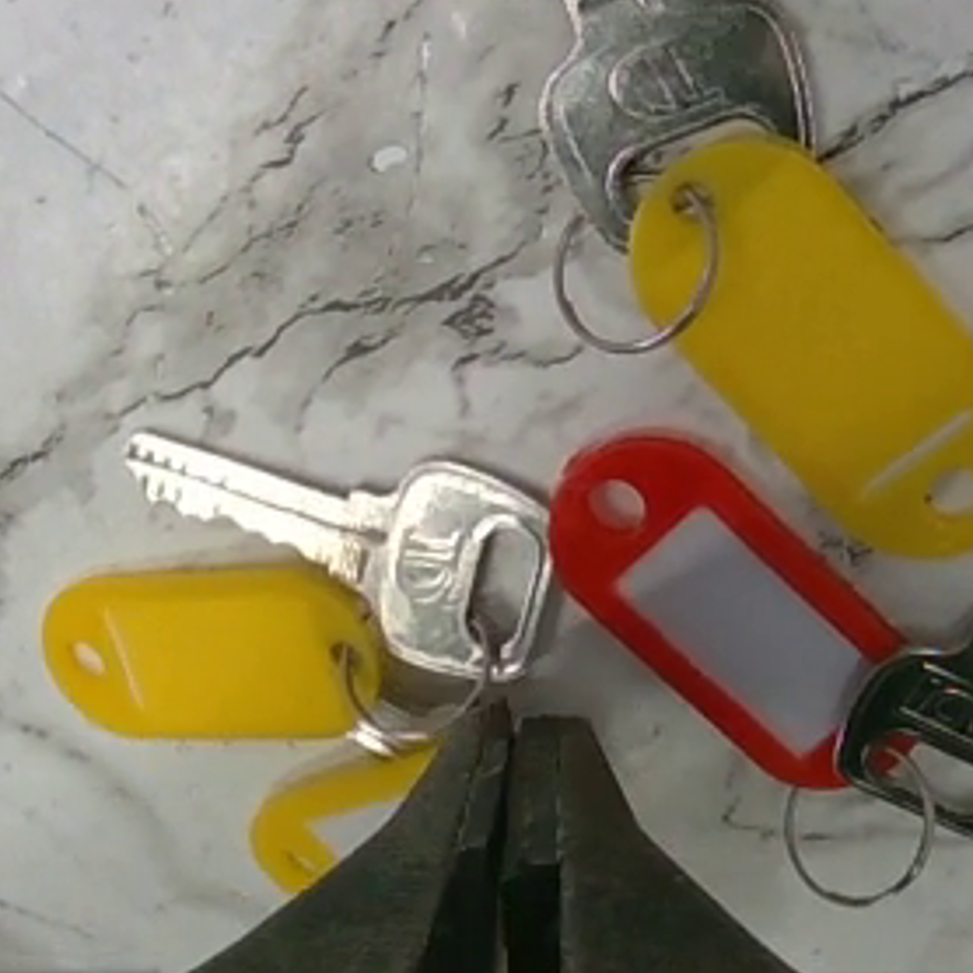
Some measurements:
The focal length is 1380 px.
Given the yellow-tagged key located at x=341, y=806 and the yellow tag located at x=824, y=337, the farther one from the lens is the yellow-tagged key.
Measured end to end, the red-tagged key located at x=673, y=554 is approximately 0.041 metres.
